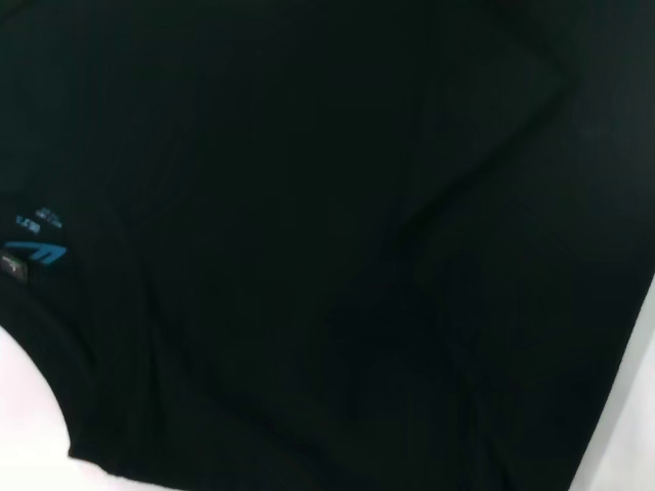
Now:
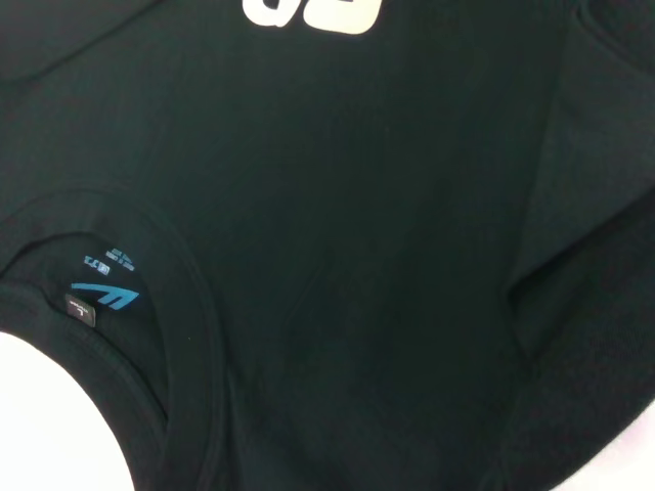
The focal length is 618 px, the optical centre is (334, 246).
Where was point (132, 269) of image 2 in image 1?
[60, 226]
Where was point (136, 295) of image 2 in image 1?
[65, 250]
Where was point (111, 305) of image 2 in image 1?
[41, 260]
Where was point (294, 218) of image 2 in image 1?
[211, 172]
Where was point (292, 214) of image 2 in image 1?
[209, 168]
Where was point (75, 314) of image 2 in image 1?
[8, 270]
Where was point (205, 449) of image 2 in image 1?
[132, 390]
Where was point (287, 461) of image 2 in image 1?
[207, 396]
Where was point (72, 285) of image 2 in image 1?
[5, 244]
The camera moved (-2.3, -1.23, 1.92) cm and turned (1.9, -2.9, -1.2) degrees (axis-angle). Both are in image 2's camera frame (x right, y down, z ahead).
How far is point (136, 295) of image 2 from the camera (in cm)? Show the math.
Match in image 1: (65, 250)
Lens distortion: small
Without the rotation = (65, 250) rotated by (-1.9, 2.9, 1.2) degrees = (101, 265)
Disparity in x = 101 - 136 = -35 px
Pixels from centre = 101 - 334 = -233 px
Depth = (focal length × move right - pixels from centre × move ahead) / disparity = (618 × (-2.3) - (-233) × 1.92) / (-35) = (-1421.4 - (-447.36)) / (-35) = -974.04 / (-35) = 27.8 cm
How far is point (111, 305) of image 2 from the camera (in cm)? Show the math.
Match in image 1: (41, 260)
Lens distortion: small
Without the rotation = (41, 260) rotated by (-1.9, 2.9, 1.2) degrees = (78, 274)
Disparity in x = 78 - 111 = -33 px
Pixels from centre = 78 - 334 = -256 px
Depth = (focal length × move right - pixels from centre × move ahead) / disparity = (618 × (-2.3) - (-256) × 1.92) / (-33) = (-1421.4 - (-491.52)) / (-33) = -929.88 / (-33) = 28.2 cm
